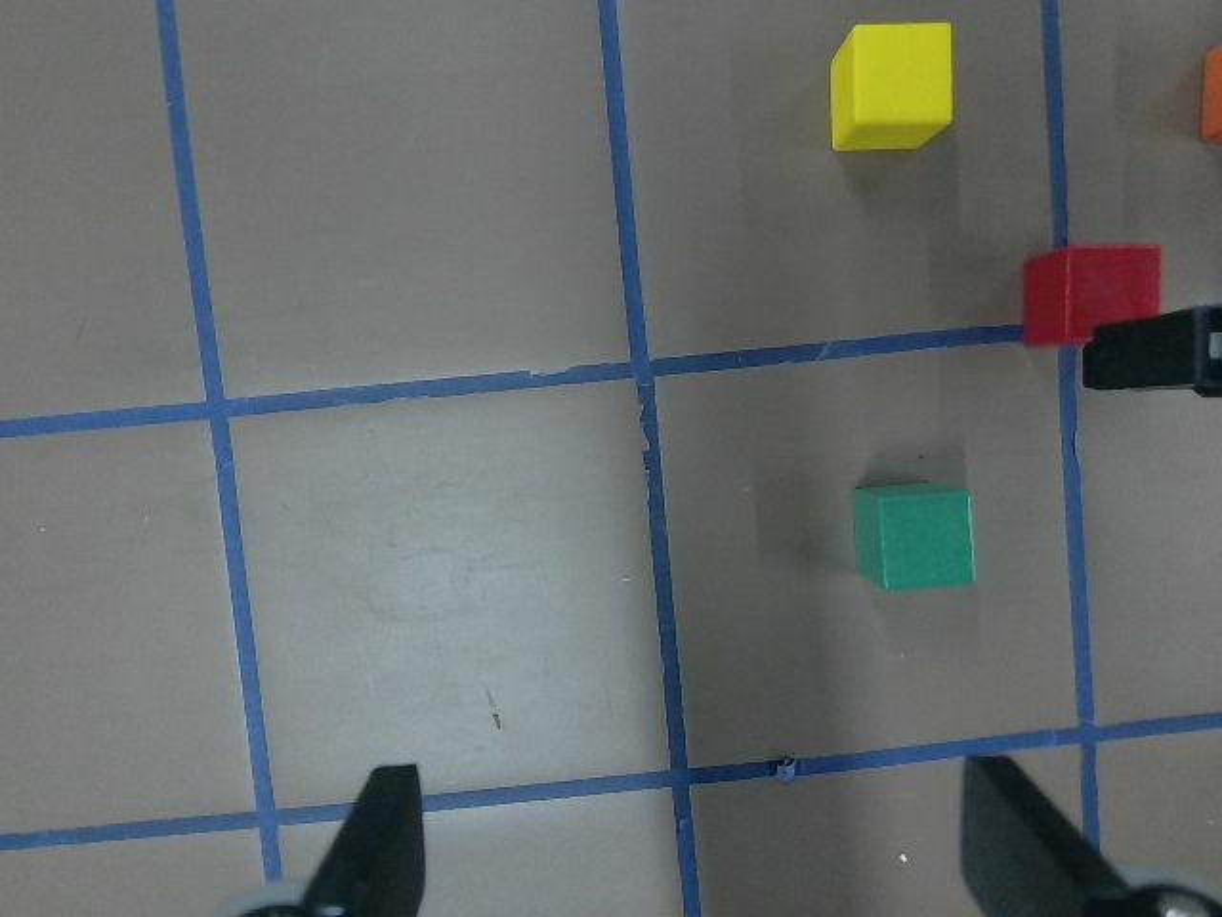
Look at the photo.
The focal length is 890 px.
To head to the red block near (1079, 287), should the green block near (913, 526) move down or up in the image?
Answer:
up
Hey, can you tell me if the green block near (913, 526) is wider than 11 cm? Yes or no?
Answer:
no
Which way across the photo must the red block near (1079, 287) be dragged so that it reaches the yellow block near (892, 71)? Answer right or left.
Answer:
left
